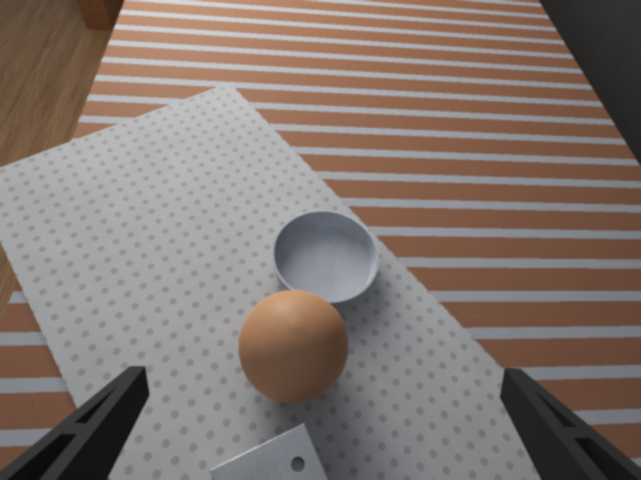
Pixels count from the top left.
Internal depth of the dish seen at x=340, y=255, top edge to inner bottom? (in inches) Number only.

0.6

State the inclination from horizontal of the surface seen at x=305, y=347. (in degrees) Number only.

23

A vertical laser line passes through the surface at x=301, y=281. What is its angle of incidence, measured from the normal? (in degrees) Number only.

0

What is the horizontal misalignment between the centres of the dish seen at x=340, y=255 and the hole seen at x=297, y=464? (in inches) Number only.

5.4

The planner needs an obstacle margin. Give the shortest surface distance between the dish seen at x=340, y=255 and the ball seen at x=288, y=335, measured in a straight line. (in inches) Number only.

0.3

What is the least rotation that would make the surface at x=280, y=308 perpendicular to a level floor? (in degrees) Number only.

65

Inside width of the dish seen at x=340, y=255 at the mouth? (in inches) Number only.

2.9

